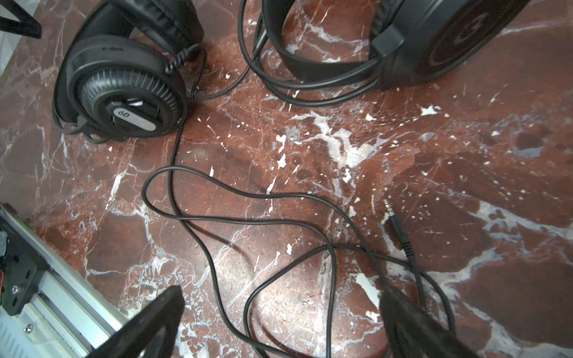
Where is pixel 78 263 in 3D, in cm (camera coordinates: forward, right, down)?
(26.0, -26.0, 10.0)

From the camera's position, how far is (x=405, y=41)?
0.133 metres

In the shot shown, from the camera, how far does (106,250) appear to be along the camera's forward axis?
0.826ft

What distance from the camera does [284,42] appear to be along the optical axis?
236 millimetres

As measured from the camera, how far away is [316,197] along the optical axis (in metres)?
0.192

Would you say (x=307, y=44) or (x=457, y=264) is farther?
(x=307, y=44)

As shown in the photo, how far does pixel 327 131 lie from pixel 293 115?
0.040m

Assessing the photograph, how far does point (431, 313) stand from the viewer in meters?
0.159

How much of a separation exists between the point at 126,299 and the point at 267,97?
0.272m

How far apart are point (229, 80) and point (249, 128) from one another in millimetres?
68

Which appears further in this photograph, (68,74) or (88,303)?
(88,303)

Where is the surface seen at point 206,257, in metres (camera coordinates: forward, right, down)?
(0.216, -0.078, 0.077)

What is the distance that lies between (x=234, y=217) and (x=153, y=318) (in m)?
0.142

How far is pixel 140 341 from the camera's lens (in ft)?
0.219

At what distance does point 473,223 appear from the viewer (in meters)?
0.161

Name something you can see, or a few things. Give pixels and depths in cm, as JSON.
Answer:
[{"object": "plug", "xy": [395, 222], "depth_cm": 16.8}]

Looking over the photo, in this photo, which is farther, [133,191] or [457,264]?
[133,191]

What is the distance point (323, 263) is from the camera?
185mm
